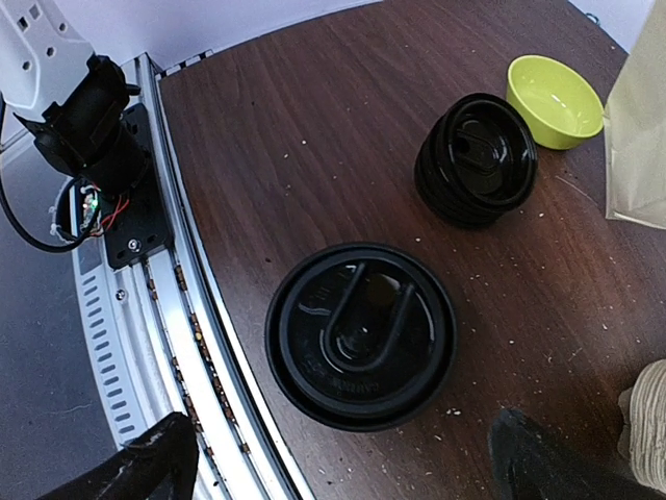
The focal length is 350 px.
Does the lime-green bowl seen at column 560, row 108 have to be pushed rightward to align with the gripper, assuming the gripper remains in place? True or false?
false
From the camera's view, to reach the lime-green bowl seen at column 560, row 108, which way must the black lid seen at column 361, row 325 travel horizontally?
right
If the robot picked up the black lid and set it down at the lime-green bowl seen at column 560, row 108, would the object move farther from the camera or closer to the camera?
farther
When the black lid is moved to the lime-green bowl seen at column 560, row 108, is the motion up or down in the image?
up
